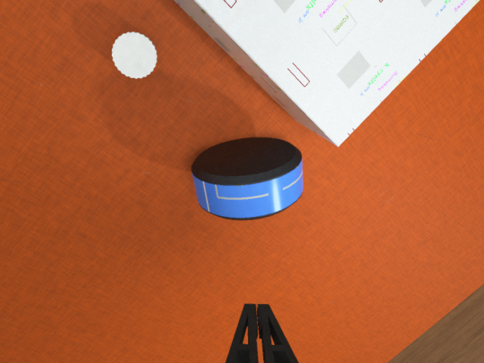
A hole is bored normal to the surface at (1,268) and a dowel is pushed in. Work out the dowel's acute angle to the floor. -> roughly 90°
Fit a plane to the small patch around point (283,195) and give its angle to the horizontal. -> roughly 22°
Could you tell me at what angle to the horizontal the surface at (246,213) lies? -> roughly 17°
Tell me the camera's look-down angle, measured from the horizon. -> roughly 62°
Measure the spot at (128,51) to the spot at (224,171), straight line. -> roughly 10.4 cm
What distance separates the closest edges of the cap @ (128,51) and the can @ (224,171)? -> roughly 7.0 cm
